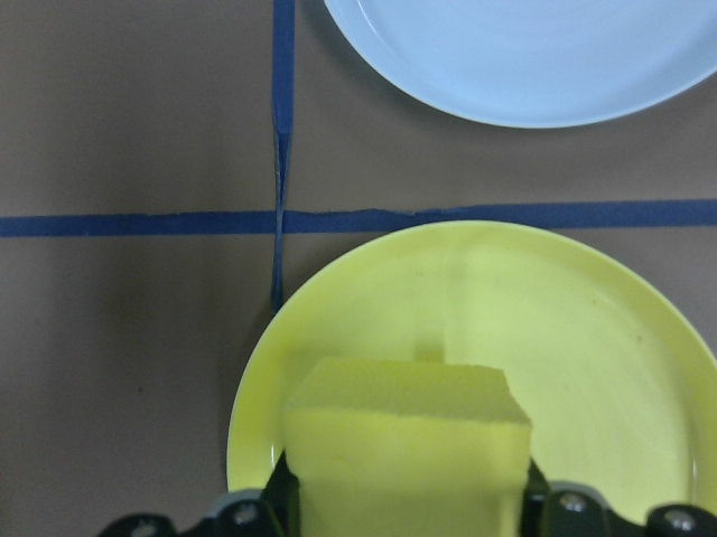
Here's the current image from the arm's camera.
From the lens, the round yellow plastic plate at x=627, y=370 is about 19.8 cm away.
The range from the camera to the point at x=670, y=76 is 19.4 cm.
Along the camera's viewing axis, the point at x=118, y=383 is 24.6 cm out.
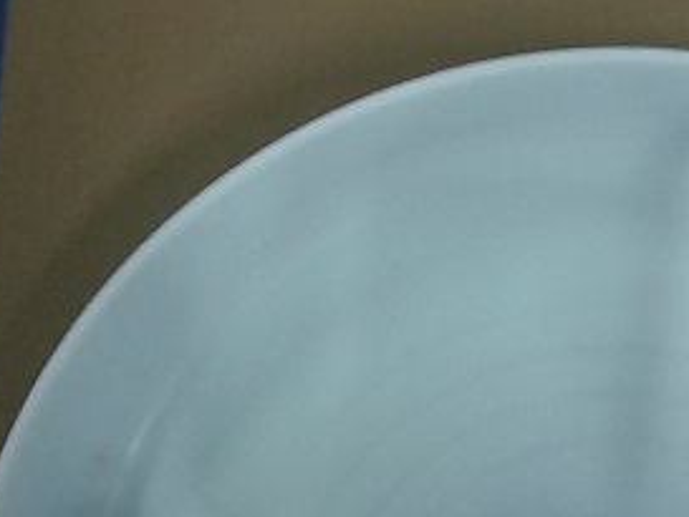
From the lens, the pale plate at x=551, y=296 is about 18.4 cm away.
The range from the camera to the point at x=521, y=432 is 18.6 cm.
Along the camera's viewing axis, the point at x=200, y=255 is 18.3 cm out.
